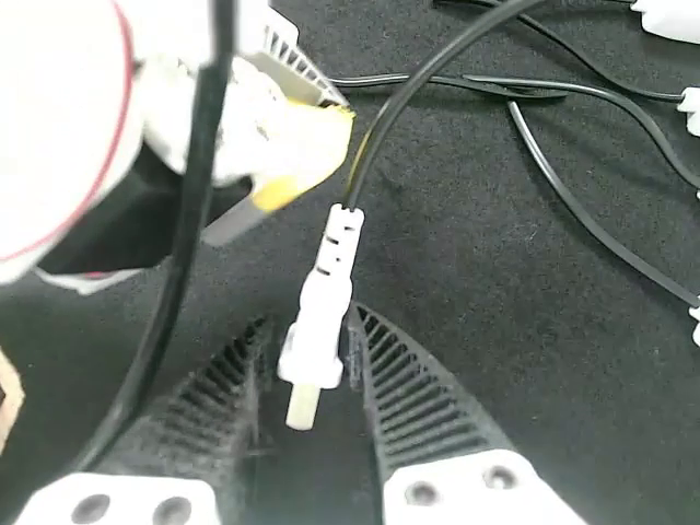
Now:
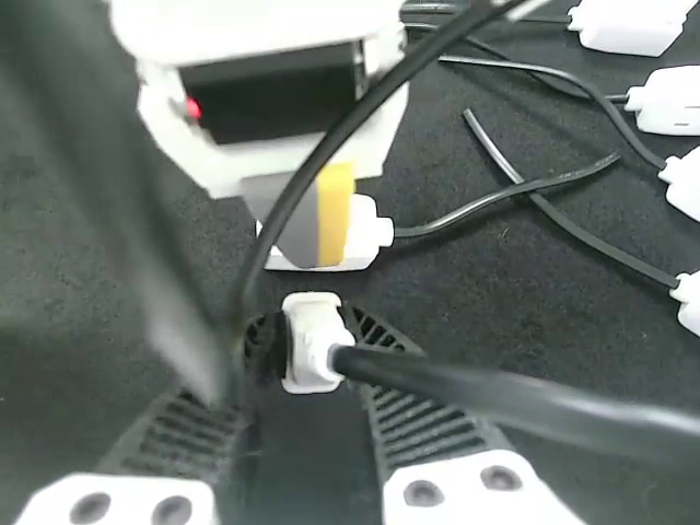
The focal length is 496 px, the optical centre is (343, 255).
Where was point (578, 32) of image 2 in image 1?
[641, 13]
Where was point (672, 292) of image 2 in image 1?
[691, 311]
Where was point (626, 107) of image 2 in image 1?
[679, 107]
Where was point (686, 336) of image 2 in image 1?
[697, 356]
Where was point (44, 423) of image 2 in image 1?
[68, 392]
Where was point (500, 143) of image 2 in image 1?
[540, 137]
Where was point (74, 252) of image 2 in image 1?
hidden
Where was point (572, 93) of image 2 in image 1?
[623, 86]
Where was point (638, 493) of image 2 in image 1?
[625, 502]
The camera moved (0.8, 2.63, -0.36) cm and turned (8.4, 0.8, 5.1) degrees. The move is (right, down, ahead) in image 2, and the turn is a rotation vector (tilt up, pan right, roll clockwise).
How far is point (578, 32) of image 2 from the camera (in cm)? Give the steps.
Same point in image 1: (641, 13)
Lens distortion: small
Without the rotation = (641, 13) rotated by (-8.4, -0.8, -5.1) degrees = (596, 76)
Disparity in y = 76 − 32 = 44 px
Pixels from centre = 76 − 255 = -179 px
Depth = (focal length × move down − pixels from centre × move ahead) / disparity = (496 × 2.63 − (-179) × (-0.36)) / 44 = (1304.48 − 64.44) / 44 = 1240.04 / 44 = 28.2 cm
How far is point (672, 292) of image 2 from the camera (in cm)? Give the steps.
Same point in image 1: (691, 311)
Lens distortion: small
Without the rotation = (691, 311) rotated by (-8.4, -0.8, -5.1) degrees = (695, 354)
Disparity in y = 354 − 292 = 62 px
Pixels from centre = 354 − 255 = 99 px
Depth = (focal length × move down − pixels from centre × move ahead) / disparity = (496 × 2.63 − 99 × (-0.36)) / 62 = (1304.48 − (-35.64)) / 62 = 1340.12 / 62 = 21.6 cm
